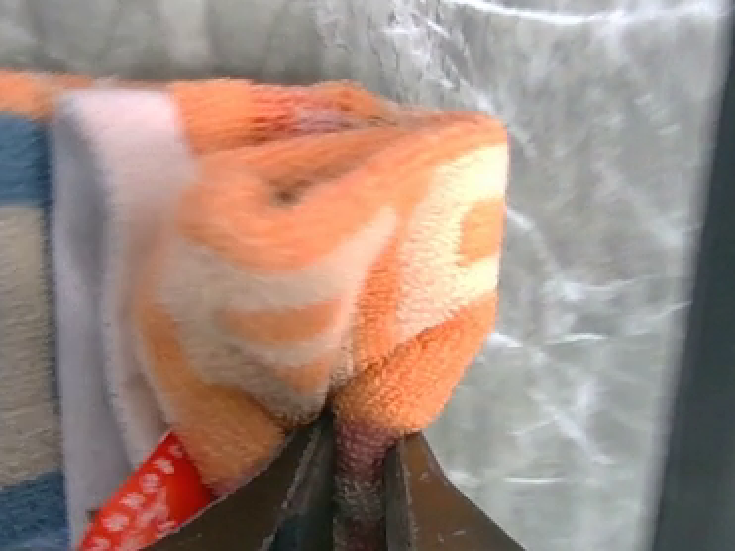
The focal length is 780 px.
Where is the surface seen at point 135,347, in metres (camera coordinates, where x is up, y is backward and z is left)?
(-0.012, -0.124, 0.037)

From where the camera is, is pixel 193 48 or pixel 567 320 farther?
pixel 567 320

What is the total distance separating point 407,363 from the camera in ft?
0.410

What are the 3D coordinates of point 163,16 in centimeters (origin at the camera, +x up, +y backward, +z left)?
(4.2, -13.0, 3.3)

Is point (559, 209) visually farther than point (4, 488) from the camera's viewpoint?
Yes

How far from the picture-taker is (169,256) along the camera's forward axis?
4.48 inches

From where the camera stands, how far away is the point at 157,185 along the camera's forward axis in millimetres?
119

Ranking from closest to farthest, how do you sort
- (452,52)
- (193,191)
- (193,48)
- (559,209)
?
(193,191) → (193,48) → (452,52) → (559,209)

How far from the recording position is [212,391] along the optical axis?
117 millimetres

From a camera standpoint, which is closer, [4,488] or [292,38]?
[4,488]

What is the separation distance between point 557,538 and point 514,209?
0.102 m

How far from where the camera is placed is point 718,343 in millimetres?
264

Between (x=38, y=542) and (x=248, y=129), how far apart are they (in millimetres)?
76

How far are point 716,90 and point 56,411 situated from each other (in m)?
0.212

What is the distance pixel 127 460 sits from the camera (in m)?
0.131

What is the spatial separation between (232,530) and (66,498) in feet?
0.183

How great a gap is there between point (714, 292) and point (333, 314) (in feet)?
0.620

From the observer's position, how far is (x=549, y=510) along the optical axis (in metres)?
0.219

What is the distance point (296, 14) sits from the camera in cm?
14.5

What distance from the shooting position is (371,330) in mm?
120

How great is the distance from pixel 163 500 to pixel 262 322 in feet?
0.111

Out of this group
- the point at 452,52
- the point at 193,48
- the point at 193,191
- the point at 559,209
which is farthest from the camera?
the point at 559,209

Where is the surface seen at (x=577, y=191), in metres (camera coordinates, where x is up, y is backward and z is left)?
(0.022, -0.205, -0.055)
